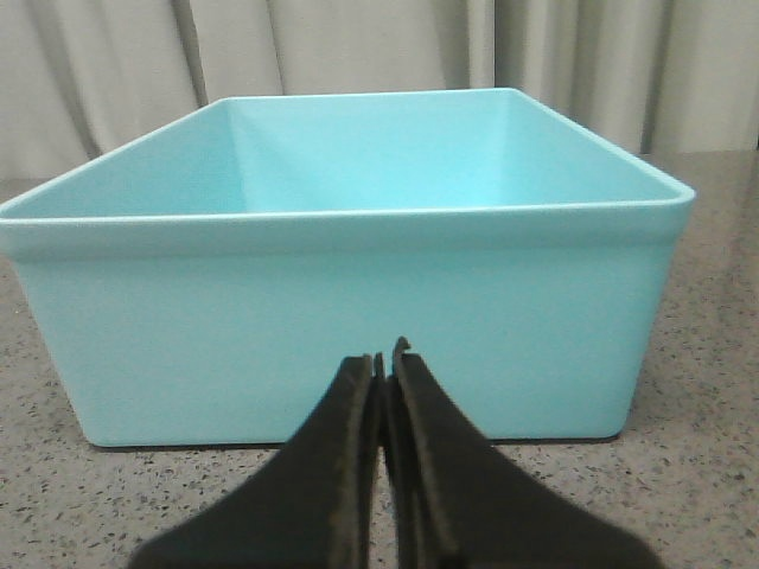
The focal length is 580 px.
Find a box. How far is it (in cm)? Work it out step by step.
Position in the image: (267, 237)
Opposite edges: (18, 272), (668, 260)
Apparent size = sqrt((668 - 18)^2 + (272 - 260)^2) = 650 px
True size: about 21.8 cm
Depth = focal length * true size / apparent size = 580 * 21.8 / 650 = 19.5 cm
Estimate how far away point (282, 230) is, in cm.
18.9
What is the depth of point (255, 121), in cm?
48.2
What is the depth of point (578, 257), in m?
0.191
